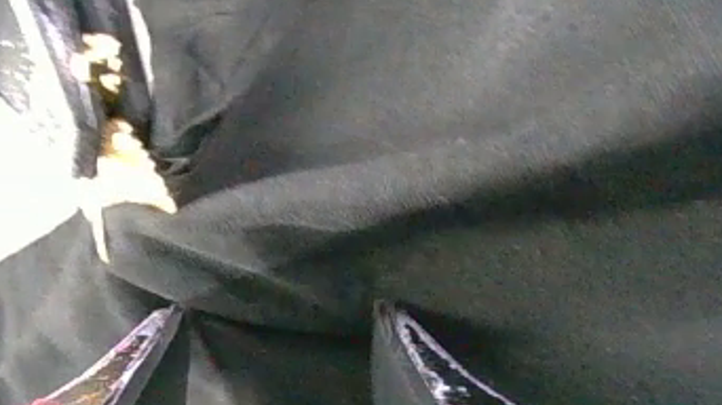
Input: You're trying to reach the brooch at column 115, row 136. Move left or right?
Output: Left.
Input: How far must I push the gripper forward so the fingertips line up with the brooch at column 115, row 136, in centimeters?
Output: Approx. 1.9 centimeters.
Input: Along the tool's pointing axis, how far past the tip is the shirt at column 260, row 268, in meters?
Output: Approx. 0.026 meters.
